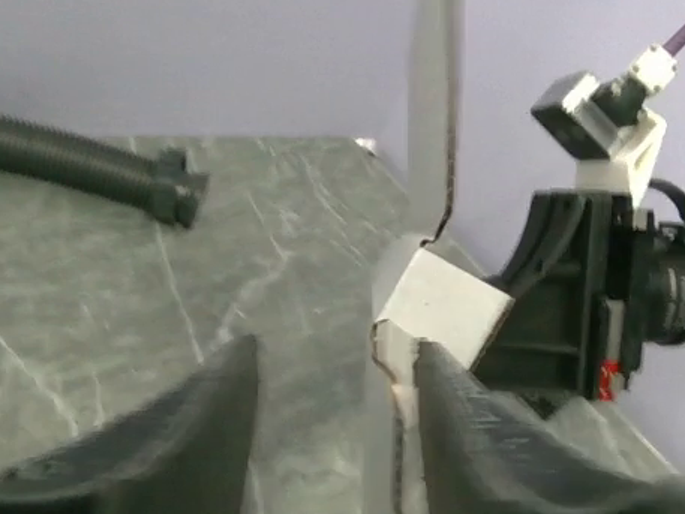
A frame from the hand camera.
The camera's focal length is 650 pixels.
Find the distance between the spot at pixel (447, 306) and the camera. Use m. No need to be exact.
It's about 0.30m away.
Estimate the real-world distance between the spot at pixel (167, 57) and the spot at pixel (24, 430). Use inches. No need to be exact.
Approximately 16in.
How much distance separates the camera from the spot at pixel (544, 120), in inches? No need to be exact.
The spot at pixel (544, 120) sits about 13in away.
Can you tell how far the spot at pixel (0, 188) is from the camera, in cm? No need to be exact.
Looks like 55cm.
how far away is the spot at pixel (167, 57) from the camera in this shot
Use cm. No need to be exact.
66cm.
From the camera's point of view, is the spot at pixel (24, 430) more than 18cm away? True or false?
True.
